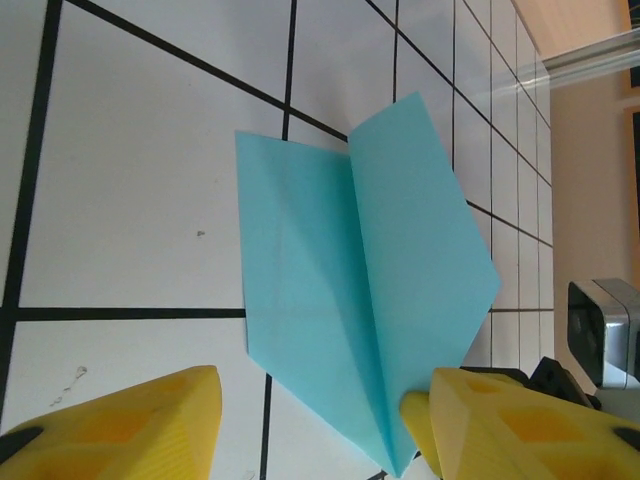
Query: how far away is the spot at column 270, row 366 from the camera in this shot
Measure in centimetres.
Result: Roughly 18.0 cm
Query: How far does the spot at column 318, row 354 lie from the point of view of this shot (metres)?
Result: Roughly 0.204 m
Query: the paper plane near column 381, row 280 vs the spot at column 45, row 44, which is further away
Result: The paper plane near column 381, row 280
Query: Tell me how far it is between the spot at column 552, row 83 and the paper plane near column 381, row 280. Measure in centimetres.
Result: Roughly 70.2 cm
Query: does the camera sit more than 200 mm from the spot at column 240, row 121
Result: No
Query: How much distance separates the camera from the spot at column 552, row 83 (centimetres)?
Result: Roughly 70.8 cm
